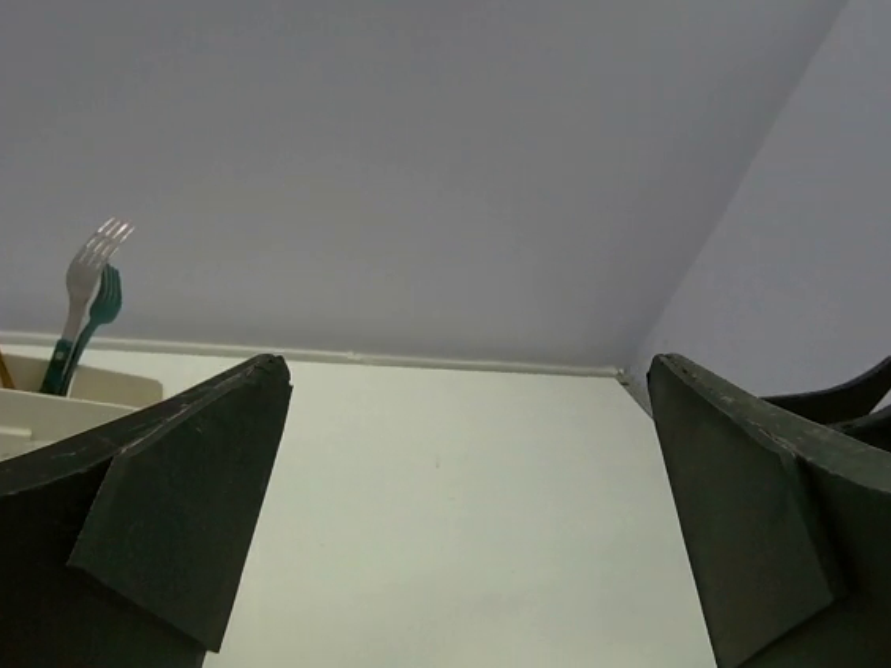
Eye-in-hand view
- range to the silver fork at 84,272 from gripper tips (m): 0.408
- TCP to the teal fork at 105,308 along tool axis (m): 0.199
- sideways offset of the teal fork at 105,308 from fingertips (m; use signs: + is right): -0.279
